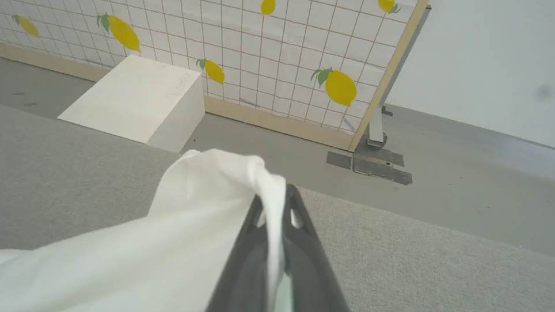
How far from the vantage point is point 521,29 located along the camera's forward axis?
2.116 ft

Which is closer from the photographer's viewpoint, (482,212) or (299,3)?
(299,3)

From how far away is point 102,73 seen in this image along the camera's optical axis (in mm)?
863

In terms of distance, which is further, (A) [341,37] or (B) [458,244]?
(A) [341,37]

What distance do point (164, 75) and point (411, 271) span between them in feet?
2.38

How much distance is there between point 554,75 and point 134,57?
108.7 centimetres

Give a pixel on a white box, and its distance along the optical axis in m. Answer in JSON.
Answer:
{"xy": [135, 107], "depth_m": 0.657}

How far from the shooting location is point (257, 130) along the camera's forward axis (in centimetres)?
86.6

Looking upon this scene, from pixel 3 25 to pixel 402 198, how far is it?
128.3 cm

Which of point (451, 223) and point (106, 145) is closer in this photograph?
point (106, 145)

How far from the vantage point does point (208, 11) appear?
645mm

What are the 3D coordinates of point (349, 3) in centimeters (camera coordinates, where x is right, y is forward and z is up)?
(14.1, 56.7, 30.0)

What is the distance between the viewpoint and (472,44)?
2.281 ft

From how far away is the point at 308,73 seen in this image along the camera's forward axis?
0.70 metres

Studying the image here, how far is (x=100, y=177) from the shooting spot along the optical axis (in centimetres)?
27.1

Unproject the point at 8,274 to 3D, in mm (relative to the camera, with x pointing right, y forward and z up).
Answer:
(-163, 159, -72)

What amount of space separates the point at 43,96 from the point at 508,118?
1.38m

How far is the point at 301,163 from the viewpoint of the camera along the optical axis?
0.81 m
